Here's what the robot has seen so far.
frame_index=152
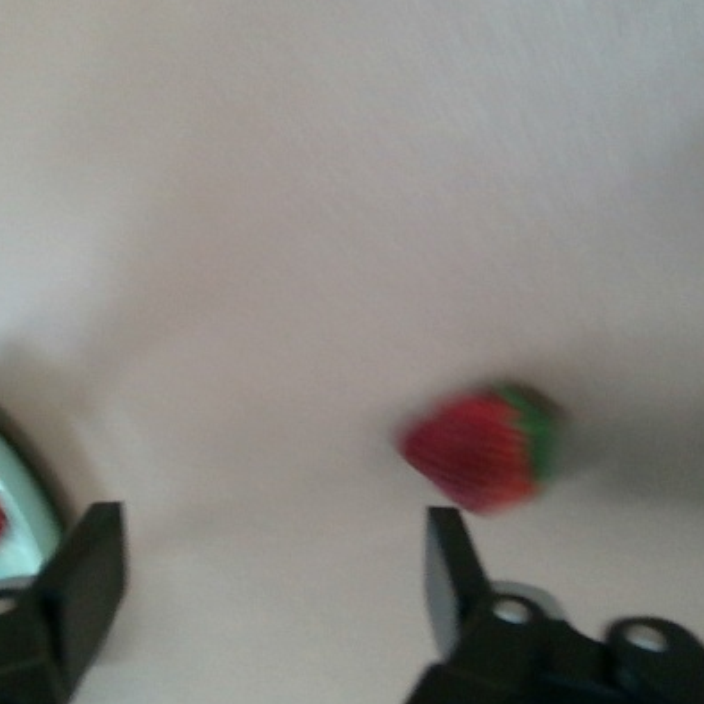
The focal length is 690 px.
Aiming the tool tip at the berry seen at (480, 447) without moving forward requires 5.3 centimetres right and 1.2 centimetres up.
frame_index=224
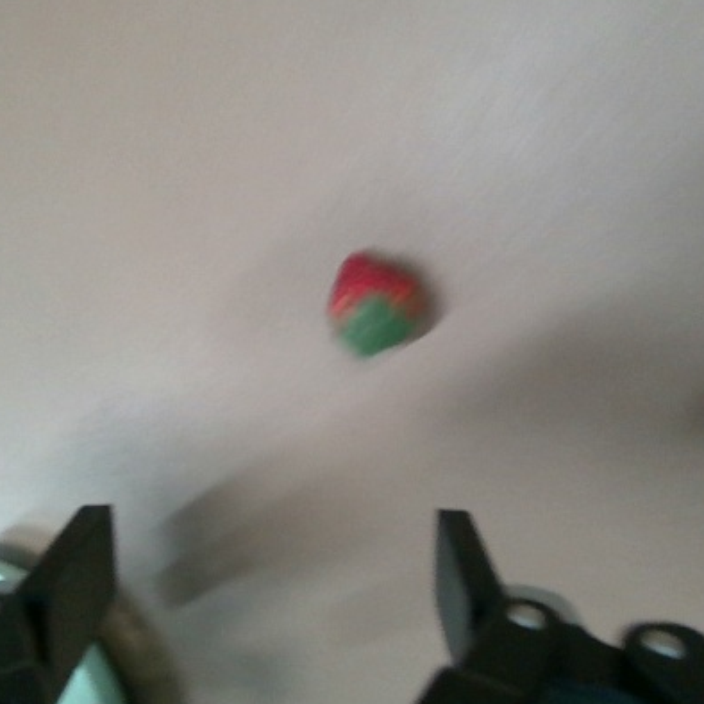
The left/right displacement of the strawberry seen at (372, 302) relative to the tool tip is 3.0 centimetres right.
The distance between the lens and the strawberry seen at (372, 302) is 26.0 centimetres.
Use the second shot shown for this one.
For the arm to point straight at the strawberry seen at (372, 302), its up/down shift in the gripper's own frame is 4.1 centimetres up.
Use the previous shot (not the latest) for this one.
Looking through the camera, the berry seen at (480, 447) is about 18.9 centimetres away.
